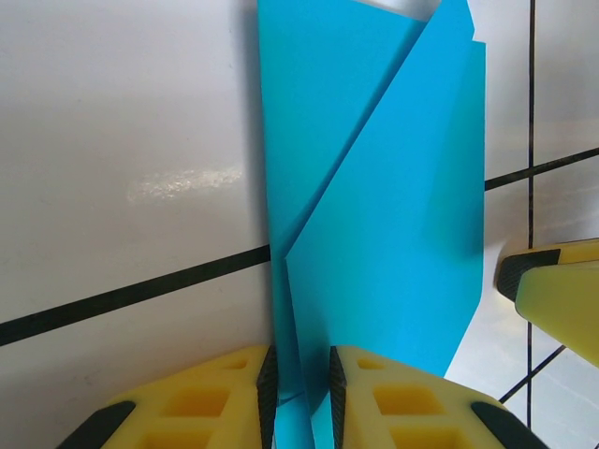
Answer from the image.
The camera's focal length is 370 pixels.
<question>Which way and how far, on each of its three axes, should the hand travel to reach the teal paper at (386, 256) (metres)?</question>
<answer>0.024 right, 0.016 up, 0.025 forward</answer>
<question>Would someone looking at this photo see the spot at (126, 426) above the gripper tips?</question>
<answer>no</answer>
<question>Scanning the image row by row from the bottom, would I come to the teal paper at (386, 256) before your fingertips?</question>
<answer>no</answer>
